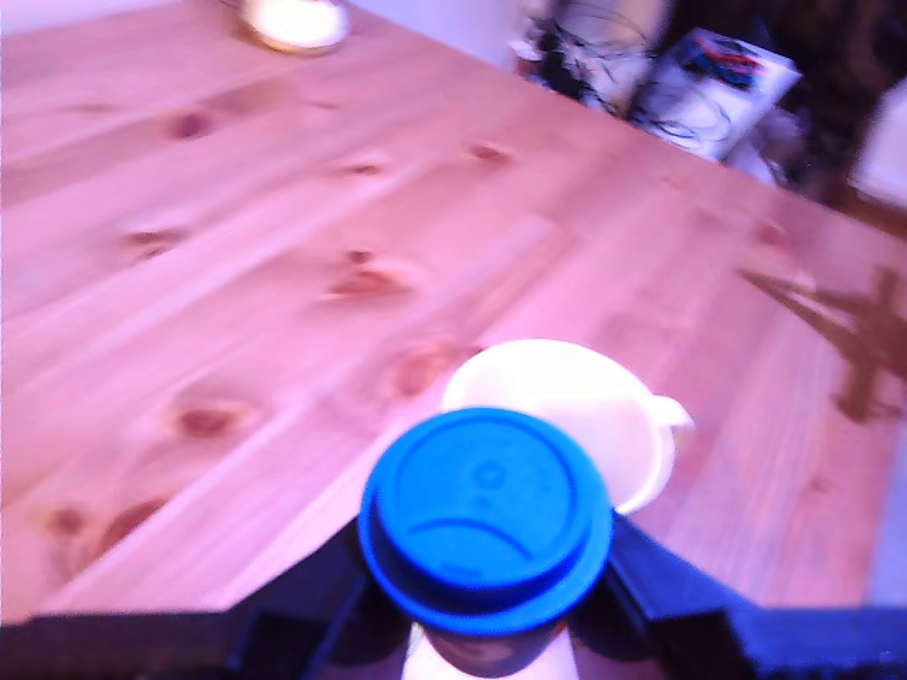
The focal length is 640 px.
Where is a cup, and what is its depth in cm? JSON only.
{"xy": [556, 381], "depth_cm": 27.4}
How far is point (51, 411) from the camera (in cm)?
30.1
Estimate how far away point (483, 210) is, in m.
0.472
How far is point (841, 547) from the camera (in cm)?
31.3
